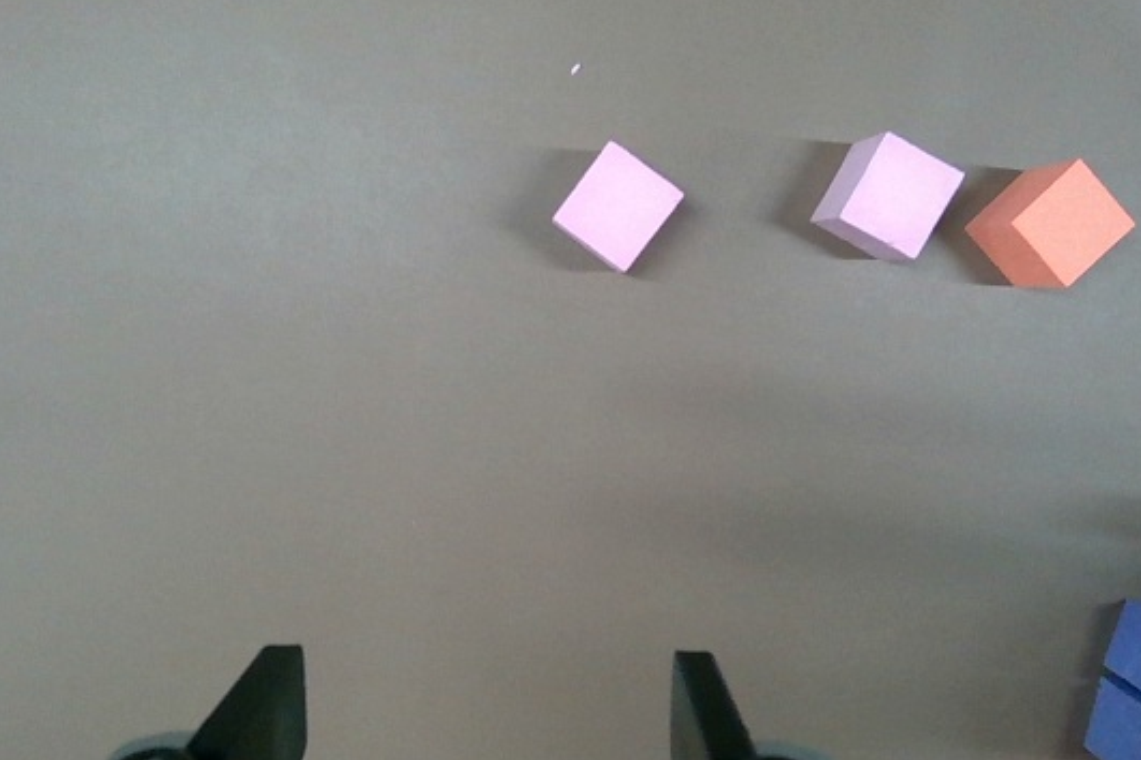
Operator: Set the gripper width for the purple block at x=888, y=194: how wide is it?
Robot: ~3.0 inches
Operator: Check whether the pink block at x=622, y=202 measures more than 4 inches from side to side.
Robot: no
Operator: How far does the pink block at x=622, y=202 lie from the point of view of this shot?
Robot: ~21.3 inches
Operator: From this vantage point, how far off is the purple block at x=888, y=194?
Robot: ~21.3 inches
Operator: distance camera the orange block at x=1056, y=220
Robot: ~21.4 inches
